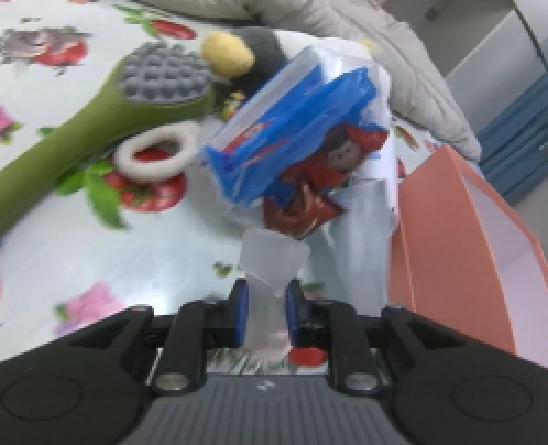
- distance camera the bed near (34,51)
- Looks like 22.1 centimetres.
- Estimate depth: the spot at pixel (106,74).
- Somewhere near 26.1 centimetres.
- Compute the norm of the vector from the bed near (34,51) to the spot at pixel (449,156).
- Around 45.9 centimetres, point to point.
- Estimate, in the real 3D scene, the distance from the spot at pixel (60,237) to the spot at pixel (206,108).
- My estimate is 17.5 centimetres.
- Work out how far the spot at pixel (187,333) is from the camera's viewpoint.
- Looks like 8.0 centimetres.
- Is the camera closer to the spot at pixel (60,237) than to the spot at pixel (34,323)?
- no
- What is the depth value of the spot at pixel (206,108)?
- It's about 28.0 centimetres away.
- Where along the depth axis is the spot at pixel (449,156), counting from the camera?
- Roughly 31.2 centimetres from the viewpoint.
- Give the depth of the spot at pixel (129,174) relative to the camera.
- Looks like 21.6 centimetres.
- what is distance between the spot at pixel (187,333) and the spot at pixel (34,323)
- The distance is about 12.9 centimetres.
